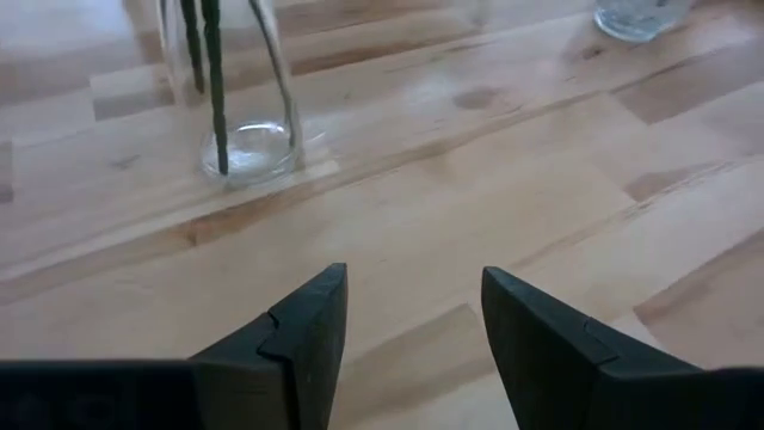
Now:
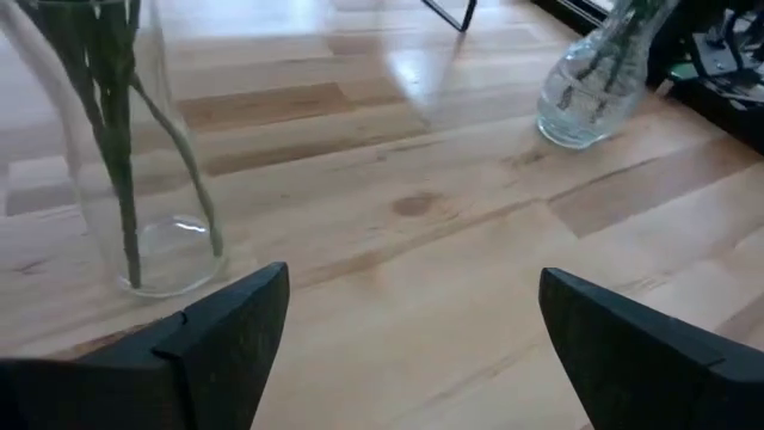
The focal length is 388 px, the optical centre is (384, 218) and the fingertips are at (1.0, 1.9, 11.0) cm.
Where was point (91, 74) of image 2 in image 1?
out of view
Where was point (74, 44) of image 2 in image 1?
out of view
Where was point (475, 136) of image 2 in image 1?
[531, 35]
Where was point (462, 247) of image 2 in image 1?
[528, 136]
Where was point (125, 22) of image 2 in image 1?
out of view
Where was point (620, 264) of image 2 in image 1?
[696, 147]
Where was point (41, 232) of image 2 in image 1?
[129, 133]
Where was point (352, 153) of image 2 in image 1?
[407, 55]
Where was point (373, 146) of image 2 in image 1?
[427, 47]
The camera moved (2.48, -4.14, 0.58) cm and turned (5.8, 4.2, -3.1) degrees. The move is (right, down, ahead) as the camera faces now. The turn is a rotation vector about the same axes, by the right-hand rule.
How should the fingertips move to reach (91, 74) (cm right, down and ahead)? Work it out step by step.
Match in image 1: out of view, so can't triangulate
Depth by eye ≈ 12.6 cm
Right of the camera ≈ -9.7 cm
Down from the camera ≈ -4.7 cm
Offset = (right, down, depth) - fingertips = (-9.7, -4.7, 12.6) - (1.0, 1.9, 11.0) = (-10.7, -6.6, 1.6) cm
If I closed now, would that point be between the fingertips? no
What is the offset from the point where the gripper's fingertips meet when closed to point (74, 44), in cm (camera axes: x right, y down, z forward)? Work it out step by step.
Match in image 1: out of view, so can't triangulate
Depth by eye ≈ 12.0 cm
Right of the camera = (x - centre x) * depth / focal length = (74 - 384) * 12.0 / 388 = -9.6 cm
Down from the camera = (y - centre y) * depth / focal length = (44 - 218) * 12.0 / 388 = -5.4 cm
Offset = (right, down, depth) - fingertips = (-9.6, -5.4, 12.0) - (1.0, 1.9, 11.0) = (-10.6, -7.3, 1.0) cm
If I closed now, would that point be between the fingertips? no
